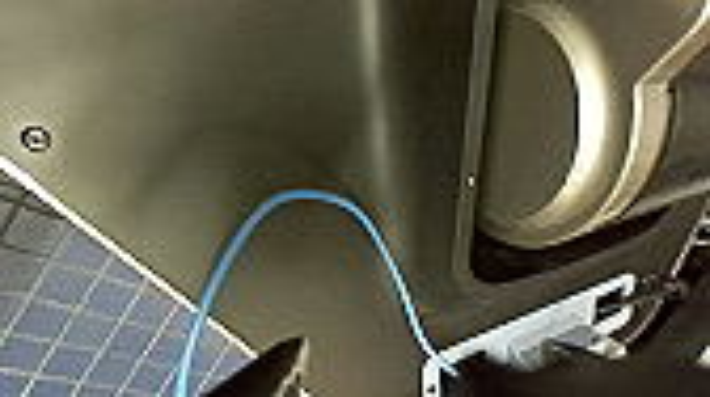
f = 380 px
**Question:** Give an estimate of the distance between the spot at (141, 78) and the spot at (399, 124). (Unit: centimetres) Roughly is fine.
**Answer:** 12

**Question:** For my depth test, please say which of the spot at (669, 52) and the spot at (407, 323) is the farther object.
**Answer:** spot at (407, 323)

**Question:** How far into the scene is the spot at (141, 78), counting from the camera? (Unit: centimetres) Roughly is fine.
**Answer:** 15

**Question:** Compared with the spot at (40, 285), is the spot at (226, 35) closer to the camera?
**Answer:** yes

